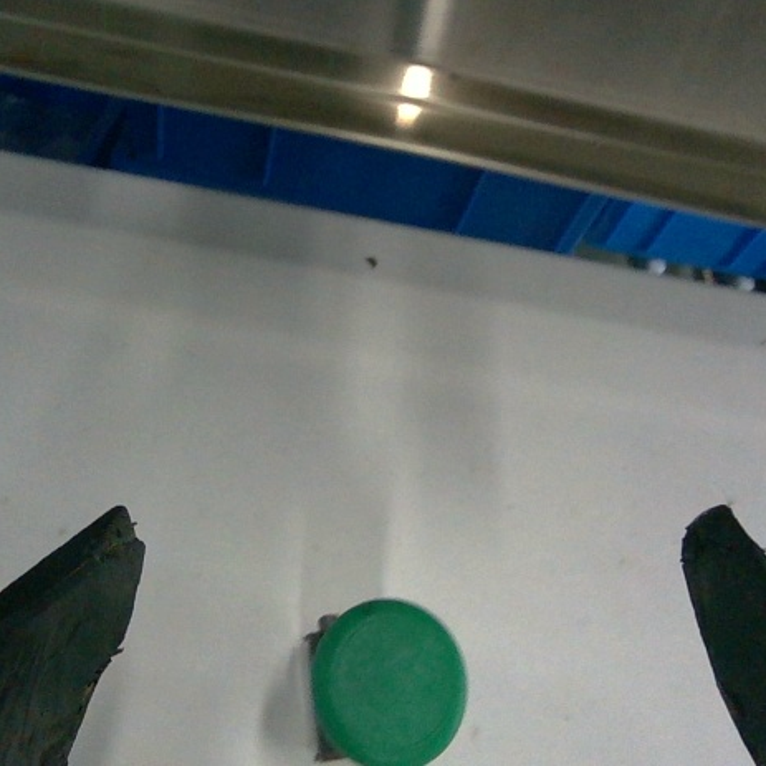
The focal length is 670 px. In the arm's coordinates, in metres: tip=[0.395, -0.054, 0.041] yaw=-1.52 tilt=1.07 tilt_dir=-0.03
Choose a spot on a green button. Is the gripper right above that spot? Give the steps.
Green button: pixel (387, 680)
Where the gripper would land: (351, 619)
Error right in the image ≈ 0.009 m
Error up in the image ≈ -0.012 m
Image right, in the arm's axes = (cos(yaw), sin(yaw)) = (cos(-1.52), sin(-1.52)) = (0.051, -0.999)
Image up, in the arm's axes = (-sin(yaw), cos(yaw)) = (0.999, 0.051)
Move = error right × image right + error up × image up = 0.009 × (0.051, -0.999) + (-0.012) × (0.999, 0.051) = (-0.012, -0.010) m
Goal = tip + move = (0.395, -0.054) + (-0.012, -0.010) = (0.383, -0.064) m
Distance to move = √((-0.012)² + (-0.010)²) = 0.016 m
Lined up (within 0.02 m)? 0.016 < 0.02, so yes
